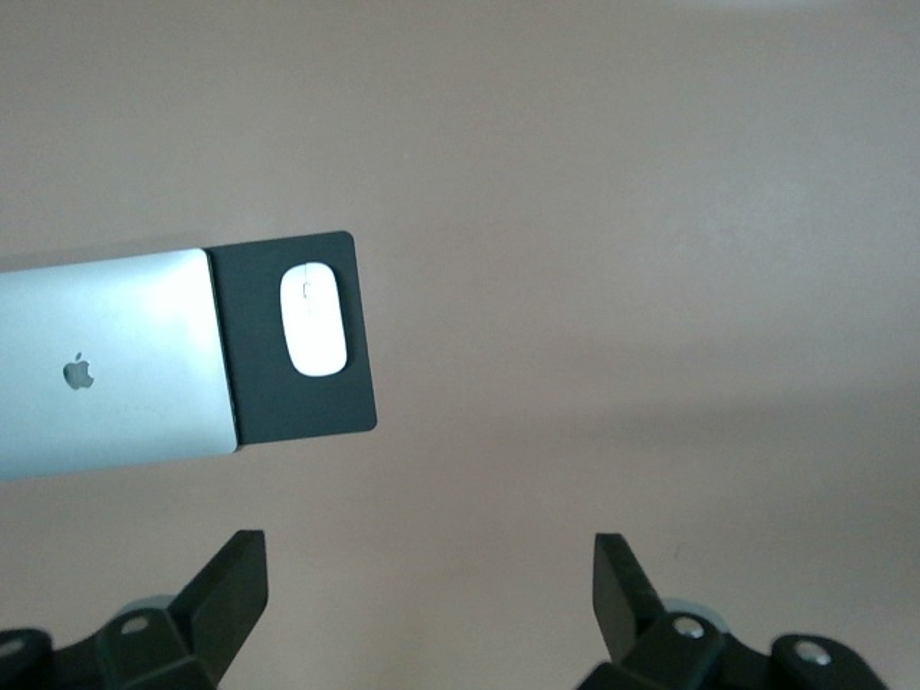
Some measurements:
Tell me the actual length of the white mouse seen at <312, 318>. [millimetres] 113 mm
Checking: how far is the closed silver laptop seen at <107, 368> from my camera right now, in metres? 0.565 m
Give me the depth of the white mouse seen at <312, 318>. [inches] 22.1 in
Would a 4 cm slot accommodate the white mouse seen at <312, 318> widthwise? No
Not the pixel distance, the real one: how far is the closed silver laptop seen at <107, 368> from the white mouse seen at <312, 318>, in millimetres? 218 mm
